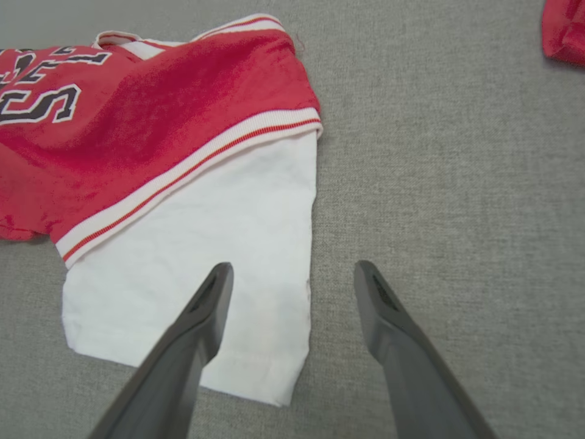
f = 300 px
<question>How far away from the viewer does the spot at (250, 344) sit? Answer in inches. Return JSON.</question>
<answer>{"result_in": 5}</answer>
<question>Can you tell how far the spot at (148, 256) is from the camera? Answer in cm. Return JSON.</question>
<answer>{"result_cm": 14}</answer>
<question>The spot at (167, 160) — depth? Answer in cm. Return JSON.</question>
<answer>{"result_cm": 16}</answer>
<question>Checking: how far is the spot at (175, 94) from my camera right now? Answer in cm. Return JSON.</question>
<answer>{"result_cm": 16}</answer>
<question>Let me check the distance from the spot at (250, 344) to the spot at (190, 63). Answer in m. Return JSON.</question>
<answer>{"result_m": 0.14}</answer>
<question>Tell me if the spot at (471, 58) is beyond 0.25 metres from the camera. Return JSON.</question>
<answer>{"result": false}</answer>
